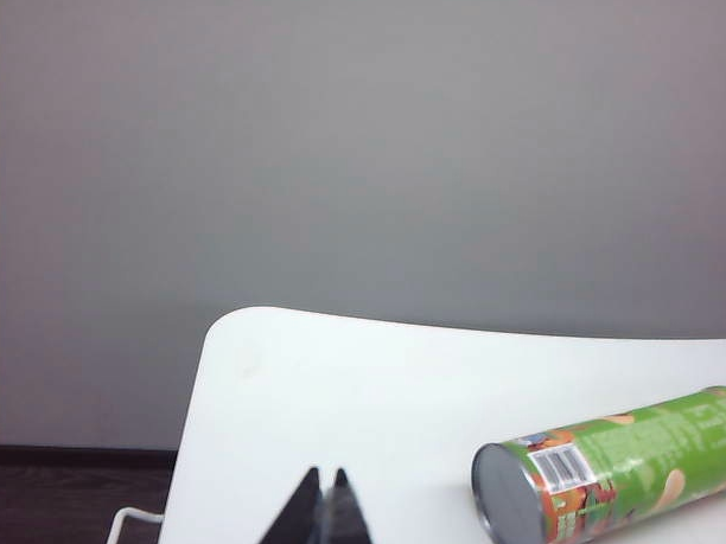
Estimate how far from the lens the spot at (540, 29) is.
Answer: Its depth is about 647 mm.
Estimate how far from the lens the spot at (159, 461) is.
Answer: Its depth is about 1078 mm.
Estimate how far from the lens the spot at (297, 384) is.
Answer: Its depth is about 419 mm.
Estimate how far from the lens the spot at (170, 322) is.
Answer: Its depth is about 886 mm.
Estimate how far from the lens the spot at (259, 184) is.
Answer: Its depth is about 750 mm.
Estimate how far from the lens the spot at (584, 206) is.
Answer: Its depth is about 795 mm.
